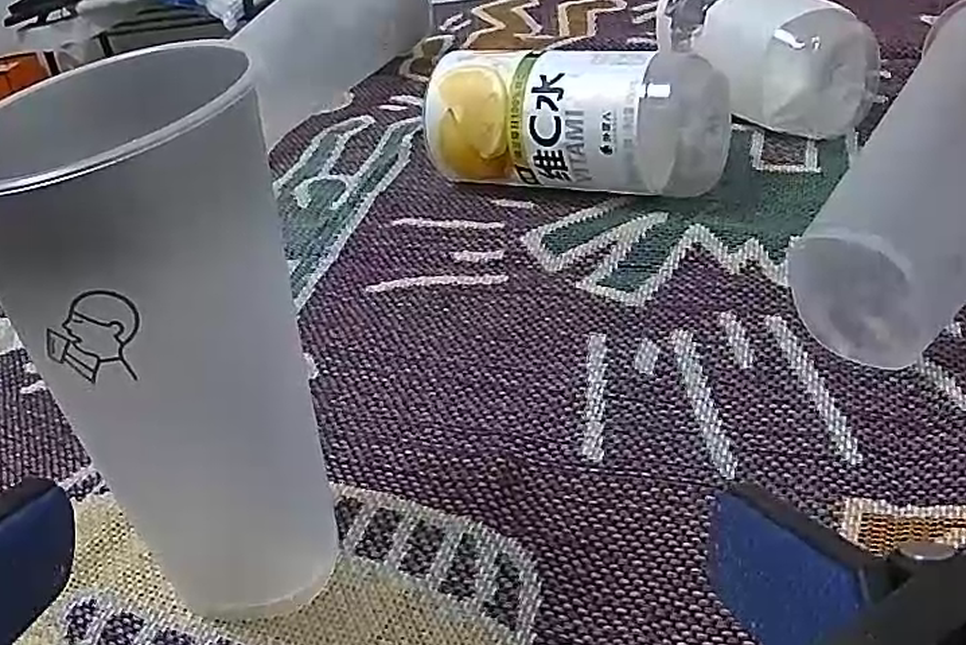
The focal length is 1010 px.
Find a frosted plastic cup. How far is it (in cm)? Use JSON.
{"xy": [112, 194], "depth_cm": 19.4}
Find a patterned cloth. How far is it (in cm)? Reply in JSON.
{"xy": [545, 377], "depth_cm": 33.7}
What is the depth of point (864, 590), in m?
0.09
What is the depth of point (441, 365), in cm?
35.9
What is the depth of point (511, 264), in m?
0.40
